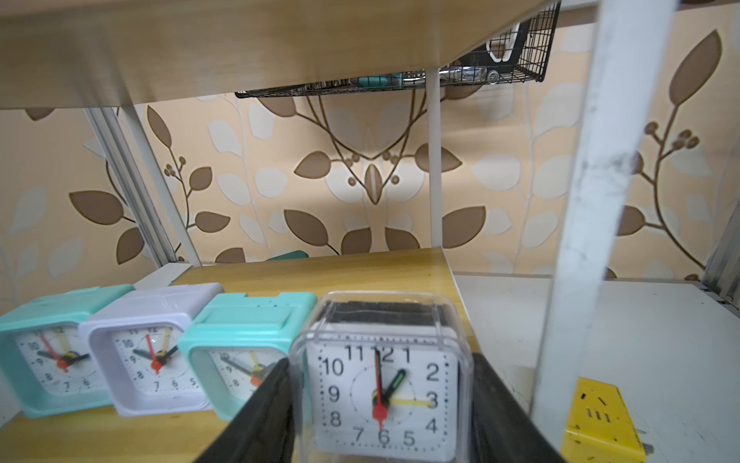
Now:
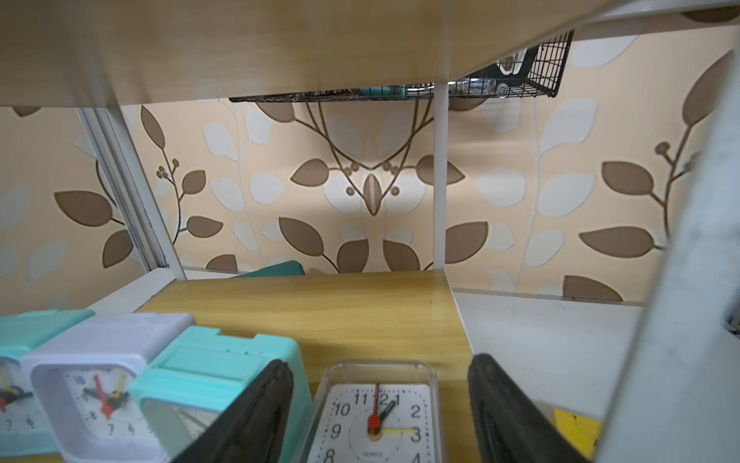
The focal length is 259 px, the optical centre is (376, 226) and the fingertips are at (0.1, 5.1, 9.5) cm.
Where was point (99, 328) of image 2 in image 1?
[143, 298]
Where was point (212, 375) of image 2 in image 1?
[251, 322]
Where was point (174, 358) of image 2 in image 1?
[213, 316]
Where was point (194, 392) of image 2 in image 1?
[238, 336]
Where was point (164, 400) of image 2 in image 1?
[211, 347]
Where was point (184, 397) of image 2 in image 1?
[229, 341]
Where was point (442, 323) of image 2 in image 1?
[440, 292]
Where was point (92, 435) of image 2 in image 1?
[140, 393]
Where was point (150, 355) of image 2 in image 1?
[192, 314]
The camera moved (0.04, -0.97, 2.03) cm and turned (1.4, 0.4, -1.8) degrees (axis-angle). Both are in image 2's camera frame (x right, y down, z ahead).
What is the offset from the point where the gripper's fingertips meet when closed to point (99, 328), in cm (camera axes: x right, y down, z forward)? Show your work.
In image 1: (143, 298)
Lens distortion: small
Corrected for the turn = (143, 298) rotated by (-1.4, -0.4, 1.8) degrees = (136, 298)
Parallax in x = 136 - 99 = 37 px
Pixels from centre = 136 - 376 = -240 px
Depth = (focal length × move right - pixels from centre × move ahead) / parallax = (259 × 0.04 - (-240) × 2.03) / 37 = (10.36 - (-487.2)) / 37 = 497.56 / 37 = 13.4 cm
Right of the camera ≈ -14.4 cm
Down from the camera ≈ 4.9 cm
Offset = (right, down, depth) - fingertips = (-14.4, 4.9, 13.4) - (0.1, 5.1, 9.5) = (-14.5, -0.2, 3.9) cm
Would the fingertips close on that exact spot? no
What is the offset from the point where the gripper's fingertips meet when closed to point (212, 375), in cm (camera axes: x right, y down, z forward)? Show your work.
In image 1: (251, 322)
Lens distortion: small
Corrected for the turn = (251, 322) rotated by (-1.4, -0.4, 1.8) degrees = (244, 326)
Parallax in y = 326 - 375 = -49 px
Pixels from centre = 326 - 226 = 100 px
Depth = (focal length × move down - pixels from centre × move ahead) / parallax = (259 × (-0.97) - 100 × 2.03) / (-49) = (-251.23 - 203) / (-49) = -454.23 / (-49) = 9.3 cm
Right of the camera ≈ -5.9 cm
Down from the camera ≈ 5.0 cm
Offset = (right, down, depth) - fingertips = (-5.9, 5.0, 9.3) - (0.1, 5.1, 9.5) = (-6.0, -0.1, -0.2) cm
Would the fingertips close on that exact spot? no
